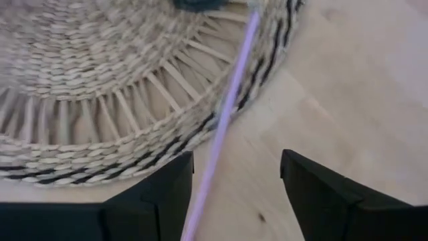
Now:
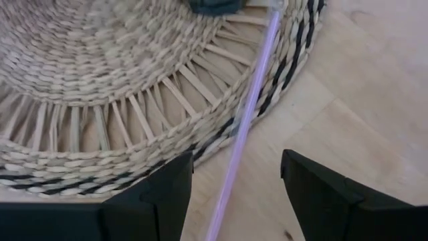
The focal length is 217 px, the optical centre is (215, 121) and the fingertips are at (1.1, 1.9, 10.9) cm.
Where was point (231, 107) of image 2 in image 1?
[212, 102]
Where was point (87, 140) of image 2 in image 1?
[77, 132]
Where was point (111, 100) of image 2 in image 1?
[98, 95]
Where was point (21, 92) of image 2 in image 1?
[7, 85]
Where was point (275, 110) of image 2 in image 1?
[253, 105]
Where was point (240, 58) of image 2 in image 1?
[221, 55]
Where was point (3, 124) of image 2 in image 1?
out of view
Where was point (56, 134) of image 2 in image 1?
[46, 127]
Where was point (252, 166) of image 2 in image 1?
[231, 158]
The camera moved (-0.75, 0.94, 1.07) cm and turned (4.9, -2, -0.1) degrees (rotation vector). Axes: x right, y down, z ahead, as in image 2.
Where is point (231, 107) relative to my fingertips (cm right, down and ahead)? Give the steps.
Match in image 1: (212, 102)
Lens distortion: small
Corrected for the turn = (212, 102) rotated by (-4.9, 2, 0.1) degrees = (220, 121)
Parallax in y = 121 - 107 = 14 px
Pixels from centre = 121 - 121 = 0 px
Depth = (focal length × move down - pixels from centre × move ahead) / parallax = (217 × 0.94 - 0 × 1.07) / 14 = (203.98 - 0) / 14 = 203.98 / 14 = 14.6 cm
Right of the camera = (x - centre x) × depth / focal length = (231 - 215) × 14.6 / 217 = 1.1 cm
Down from the camera = (y - centre y) × depth / focal length = (107 - 121) × 14.6 / 217 = -0.9 cm
Offset = (right, down, depth) - fingertips = (1.1, -0.9, 14.6) - (1.1, 1.9, 10.9) = (0.0, -2.8, 3.7) cm
Between the fingers? no
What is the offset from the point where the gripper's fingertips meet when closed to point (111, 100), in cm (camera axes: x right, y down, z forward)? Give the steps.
Match in image 1: (98, 95)
Lens distortion: small
Corrected for the turn = (98, 95) rotated by (-4.9, 2, 0.1) degrees = (108, 114)
Parallax in y = 114 - 100 = 14 px
Pixels from centre = 114 - 121 = -7 px
Depth = (focal length × move down - pixels from centre × move ahead) / parallax = (217 × 0.94 - (-7) × 1.07) / 14 = (203.98 - (-7.49)) / 14 = 211.47 / 14 = 15.1 cm
Right of the camera = (x - centre x) × depth / focal length = (111 - 215) × 15.1 / 217 = -7.2 cm
Down from the camera = (y - centre y) × depth / focal length = (100 - 121) × 15.1 / 217 = -1.5 cm
Offset = (right, down, depth) - fingertips = (-7.2, -1.5, 15.1) - (1.1, 1.9, 10.9) = (-8.3, -3.4, 4.2) cm
Between the fingers? no
